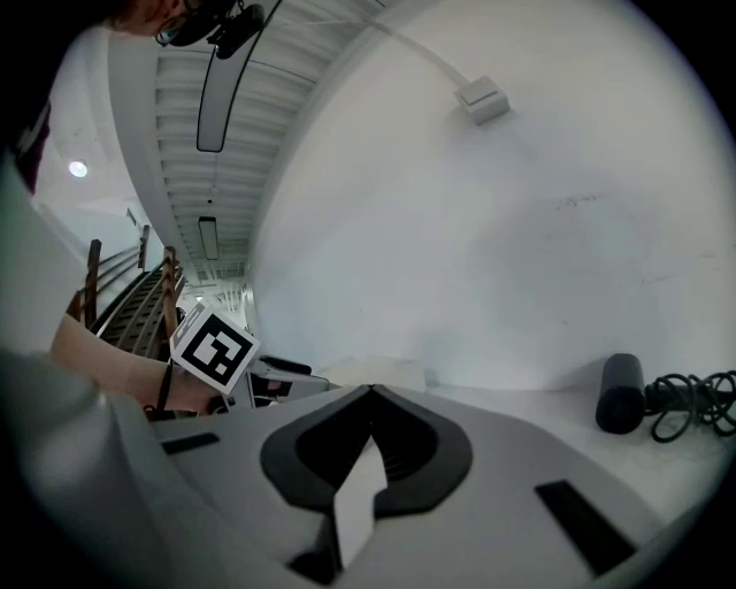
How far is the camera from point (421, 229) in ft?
1.256

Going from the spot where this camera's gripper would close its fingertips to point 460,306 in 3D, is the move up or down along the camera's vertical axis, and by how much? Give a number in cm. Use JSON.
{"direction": "up", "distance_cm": 3.2}

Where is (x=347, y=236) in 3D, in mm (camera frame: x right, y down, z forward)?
(-80, -205, 576)

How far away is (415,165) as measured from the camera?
14.38 inches

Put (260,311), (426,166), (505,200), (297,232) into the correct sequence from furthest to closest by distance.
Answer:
1. (260,311)
2. (297,232)
3. (426,166)
4. (505,200)

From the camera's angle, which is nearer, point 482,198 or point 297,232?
point 482,198

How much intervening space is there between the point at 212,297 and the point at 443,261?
16.643 ft

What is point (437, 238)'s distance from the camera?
35.8cm

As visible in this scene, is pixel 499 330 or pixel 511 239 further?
pixel 499 330

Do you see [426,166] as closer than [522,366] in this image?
No

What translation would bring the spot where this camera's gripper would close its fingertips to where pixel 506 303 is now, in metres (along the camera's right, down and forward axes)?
(0.254, -0.041, 0.166)

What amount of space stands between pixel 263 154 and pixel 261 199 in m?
0.527

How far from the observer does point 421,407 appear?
74mm

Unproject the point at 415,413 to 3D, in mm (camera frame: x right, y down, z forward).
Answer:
(20, 53, 69)

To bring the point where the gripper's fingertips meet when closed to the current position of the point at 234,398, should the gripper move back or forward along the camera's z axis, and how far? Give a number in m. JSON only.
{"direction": "forward", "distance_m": 0.026}

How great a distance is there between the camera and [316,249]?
0.740 m

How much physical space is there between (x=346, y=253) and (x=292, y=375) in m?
0.465

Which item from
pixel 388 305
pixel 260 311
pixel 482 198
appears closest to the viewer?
pixel 482 198

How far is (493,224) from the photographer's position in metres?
0.272

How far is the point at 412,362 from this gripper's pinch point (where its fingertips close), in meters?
0.359

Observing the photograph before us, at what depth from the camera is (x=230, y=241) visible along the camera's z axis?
2281mm

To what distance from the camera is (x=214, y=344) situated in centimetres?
12.3

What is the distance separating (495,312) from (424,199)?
0.287 meters

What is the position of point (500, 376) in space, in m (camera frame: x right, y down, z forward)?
(0.258, 0.160, 0.282)

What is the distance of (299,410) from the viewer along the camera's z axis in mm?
71

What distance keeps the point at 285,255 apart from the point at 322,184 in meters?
0.567

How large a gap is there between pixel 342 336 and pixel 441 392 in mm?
414
